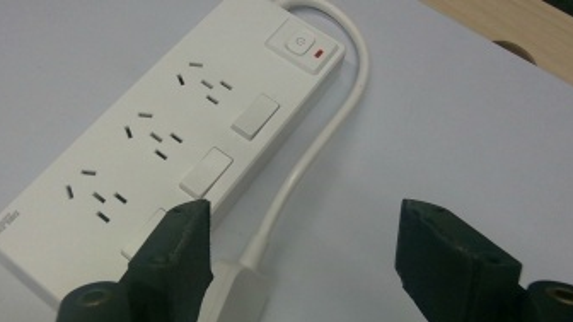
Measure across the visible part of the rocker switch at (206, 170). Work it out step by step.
Real size ~ 2.9 cm
Edge pixels: (189, 192), (223, 152)
Apparent size = sqrt((223 - 189)**2 + (192 - 152)**2) = 52 px
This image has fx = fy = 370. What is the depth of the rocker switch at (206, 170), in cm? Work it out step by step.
Depth = focal length * real size / apparent size = 370 * 2.9 / 52 = 20.6 cm
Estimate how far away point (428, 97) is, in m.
0.248
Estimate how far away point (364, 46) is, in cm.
25.2
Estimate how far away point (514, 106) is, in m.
0.249
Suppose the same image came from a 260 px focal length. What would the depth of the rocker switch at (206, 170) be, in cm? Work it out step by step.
Depth = focal length * real size / apparent size = 260 * 2.9 / 52 = 14.5 cm
